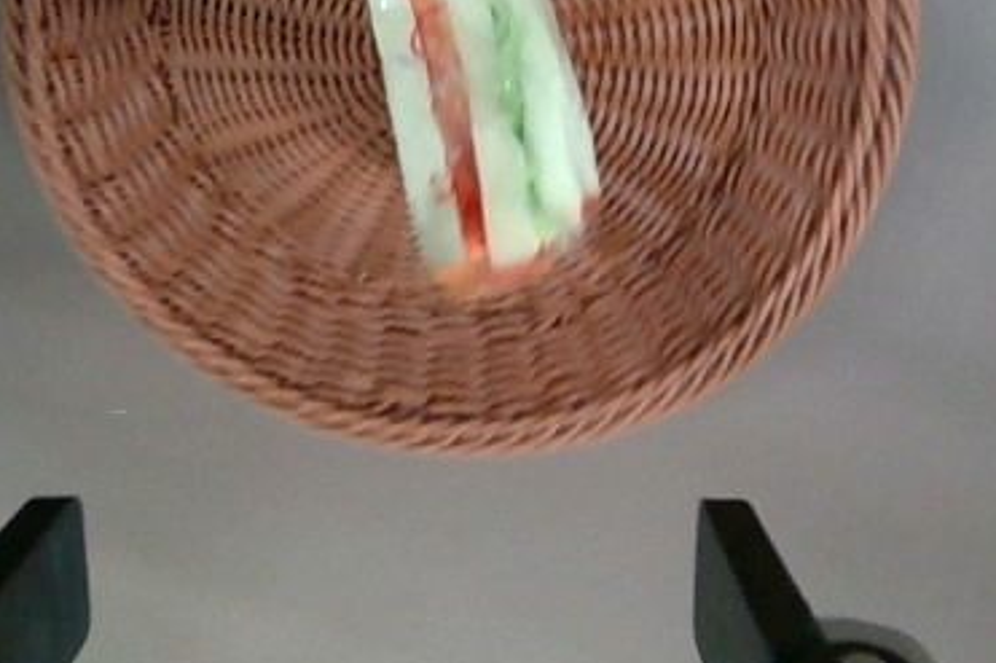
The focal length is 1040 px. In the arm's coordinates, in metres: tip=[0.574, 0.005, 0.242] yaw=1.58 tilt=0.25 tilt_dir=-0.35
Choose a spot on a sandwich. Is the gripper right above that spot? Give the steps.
Sandwich: pixel (484, 97)
Where the gripper would land: (469, 198)
Error right in the image: about 0.002 m
Error up in the image: about 0.022 m
Image right, in the arm's axes = (cos(yaw), sin(yaw)) = (cos(1.58), sin(1.58)) = (-0.009, 1.000)
Image up, in the arm's axes = (-sin(yaw), cos(yaw)) = (-1.000, -0.009)
Move = error right * image right + error up * image up = 0.002 * (-0.009, 1.000) + 0.022 * (-1.000, -0.009) = (-0.022, 0.002) m
New position = tip + move = (0.574, 0.005) + (-0.022, 0.002) = (0.552, 0.007) m
Distance to move = sqrt((-0.022)^2 + 0.002^2) = 0.022 m
Lined up (within 0.02 m)? 0.022 >= 0.02, so no
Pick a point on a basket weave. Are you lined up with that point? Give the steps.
Basket weave: pixel (191, 65)
Where the gripper would land: (469, 198)
Error right in the image: about -0.113 m
Error up in the image: about 0.002 m
Image right, in the arm's axes = (cos(yaw), sin(yaw)) = (cos(1.58), sin(1.58)) = (-0.009, 1.000)
Image up, in the arm's axes = (-sin(yaw), cos(yaw)) = (-1.000, -0.009)
Move = error right * image right + error up * image up = -0.113 * (-0.009, 1.000) + 0.002 * (-1.000, -0.009) = (-0.001, -0.113) m
New position = tip + move = (0.574, 0.005) + (-0.001, -0.113) = (0.573, -0.108) m
Distance to move = sqrt((-0.001)^2 + (-0.113)^2) = 0.113 m
Lined up (within 0.02 m)? 0.113 >= 0.02, so no
